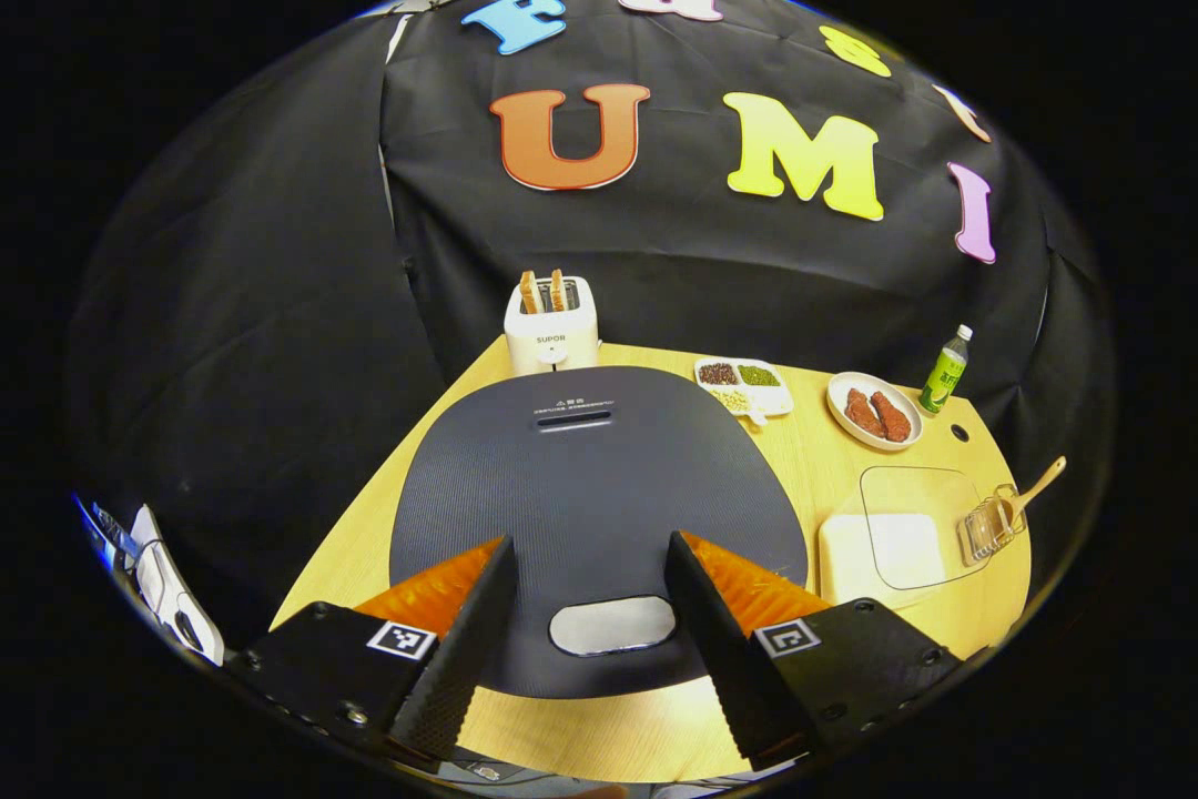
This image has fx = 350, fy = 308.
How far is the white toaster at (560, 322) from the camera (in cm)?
44.8
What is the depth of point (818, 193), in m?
0.49
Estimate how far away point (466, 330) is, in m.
0.83
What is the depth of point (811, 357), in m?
0.73
